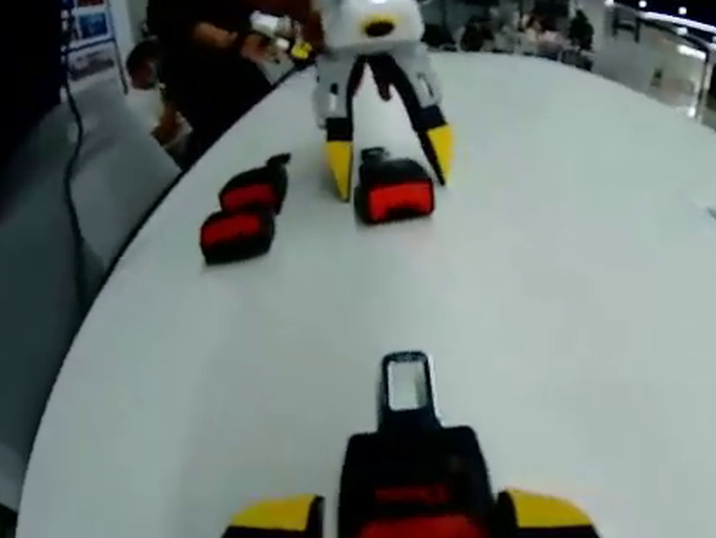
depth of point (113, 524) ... 11.1 centimeters
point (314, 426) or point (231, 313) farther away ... point (231, 313)
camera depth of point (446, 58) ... 119.8 centimeters
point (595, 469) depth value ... 10.6 centimeters
